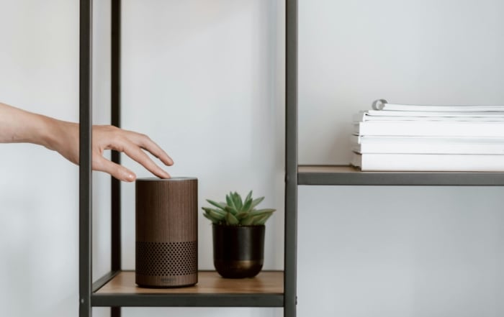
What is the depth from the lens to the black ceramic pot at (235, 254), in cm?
159.7
